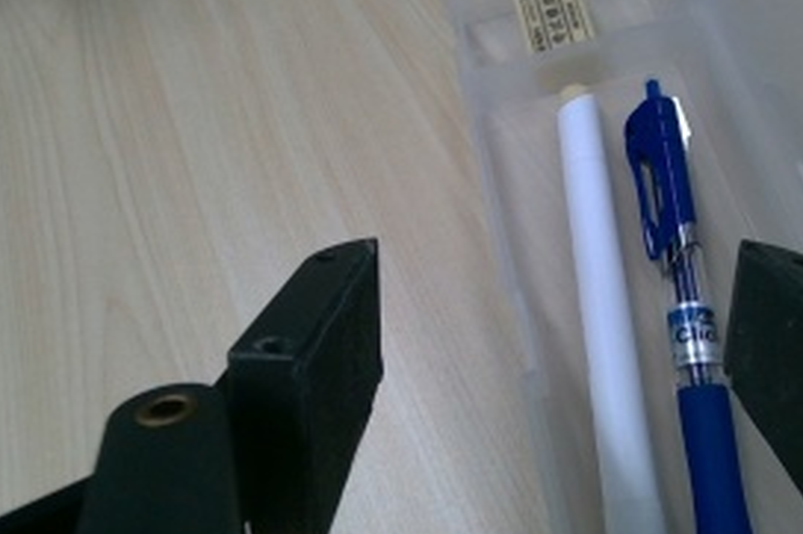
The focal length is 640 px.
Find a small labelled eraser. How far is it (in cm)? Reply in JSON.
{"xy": [553, 16], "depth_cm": 21.0}
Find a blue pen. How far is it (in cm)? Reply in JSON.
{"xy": [686, 326], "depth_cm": 15.5}
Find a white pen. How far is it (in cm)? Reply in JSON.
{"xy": [600, 311], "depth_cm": 16.2}
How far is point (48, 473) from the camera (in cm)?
18.2
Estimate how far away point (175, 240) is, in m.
0.212
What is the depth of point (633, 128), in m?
0.191
